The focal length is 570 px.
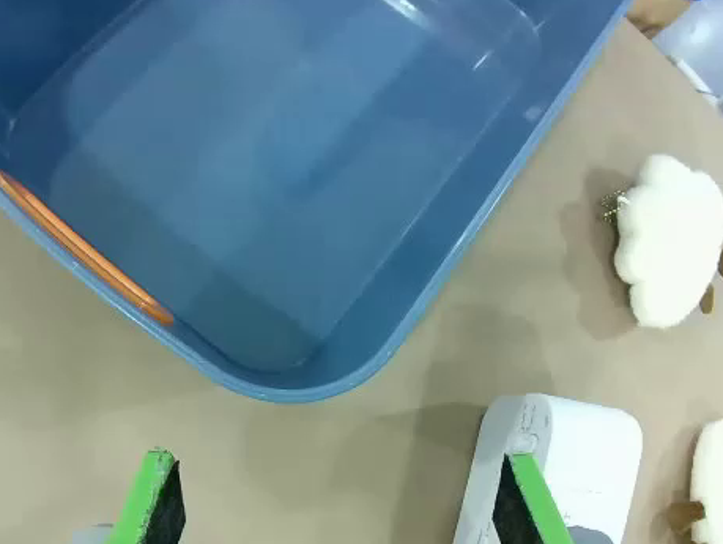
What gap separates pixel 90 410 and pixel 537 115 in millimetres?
220

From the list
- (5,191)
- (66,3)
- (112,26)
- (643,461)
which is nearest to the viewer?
(5,191)

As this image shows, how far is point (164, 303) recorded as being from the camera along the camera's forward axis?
9.32 inches

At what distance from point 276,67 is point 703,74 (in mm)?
1546

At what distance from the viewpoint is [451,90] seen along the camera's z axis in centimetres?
28.6

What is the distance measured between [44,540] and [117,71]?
0.727ft

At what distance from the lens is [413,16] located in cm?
29.1

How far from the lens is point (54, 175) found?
0.234m

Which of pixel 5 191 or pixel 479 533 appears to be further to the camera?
pixel 479 533

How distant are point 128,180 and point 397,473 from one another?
0.181m

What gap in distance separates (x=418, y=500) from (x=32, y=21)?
276mm

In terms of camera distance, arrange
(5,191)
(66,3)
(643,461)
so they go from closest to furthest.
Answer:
(5,191)
(66,3)
(643,461)

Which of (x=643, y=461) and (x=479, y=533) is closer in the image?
(x=479, y=533)

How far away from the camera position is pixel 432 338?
26.5 centimetres

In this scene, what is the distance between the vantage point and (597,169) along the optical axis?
0.306 m

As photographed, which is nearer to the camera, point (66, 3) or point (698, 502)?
point (66, 3)

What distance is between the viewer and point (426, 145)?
276 mm

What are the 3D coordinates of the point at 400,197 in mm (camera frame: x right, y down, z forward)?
(19, -35, 267)

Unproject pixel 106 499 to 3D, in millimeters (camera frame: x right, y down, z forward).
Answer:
(-110, 98, 218)

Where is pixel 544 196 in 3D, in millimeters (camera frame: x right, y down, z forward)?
(97, -41, 294)

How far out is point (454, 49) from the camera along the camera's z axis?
0.957 ft

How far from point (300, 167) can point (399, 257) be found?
6.4cm

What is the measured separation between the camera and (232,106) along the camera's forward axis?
259 millimetres
